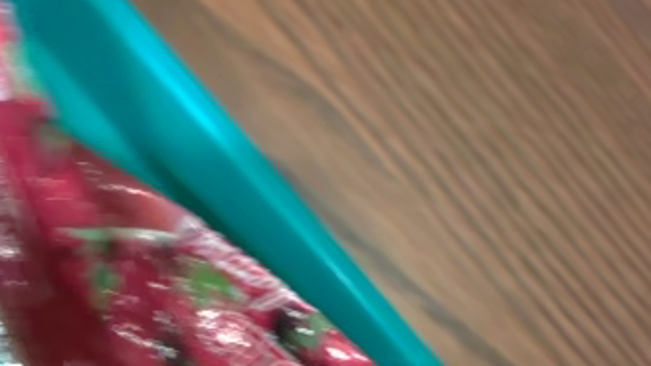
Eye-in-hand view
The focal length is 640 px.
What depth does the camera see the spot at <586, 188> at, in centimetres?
about 16.6 cm
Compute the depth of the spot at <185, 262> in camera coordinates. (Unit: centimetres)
about 11.4 cm
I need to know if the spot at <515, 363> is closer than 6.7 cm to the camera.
no
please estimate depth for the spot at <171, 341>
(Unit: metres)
about 0.108 m
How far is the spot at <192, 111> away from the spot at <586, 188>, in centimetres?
about 10.2 cm
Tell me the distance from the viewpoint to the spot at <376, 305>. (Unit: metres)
about 0.129 m
